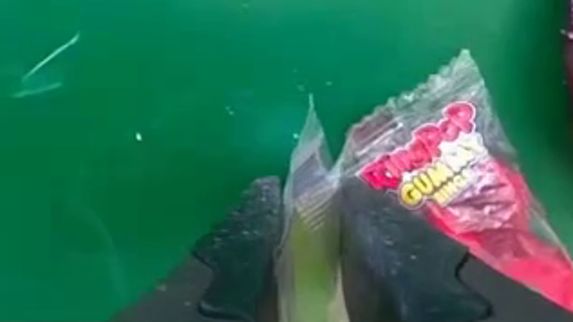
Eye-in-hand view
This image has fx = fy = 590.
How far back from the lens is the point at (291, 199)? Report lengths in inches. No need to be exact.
4 inches
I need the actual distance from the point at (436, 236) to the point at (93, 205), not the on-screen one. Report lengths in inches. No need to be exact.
2 inches
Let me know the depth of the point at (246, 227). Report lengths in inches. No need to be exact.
3 inches
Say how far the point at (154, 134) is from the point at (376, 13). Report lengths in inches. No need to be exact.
2 inches
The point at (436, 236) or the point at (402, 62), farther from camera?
The point at (402, 62)
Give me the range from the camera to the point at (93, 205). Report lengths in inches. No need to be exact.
4 inches
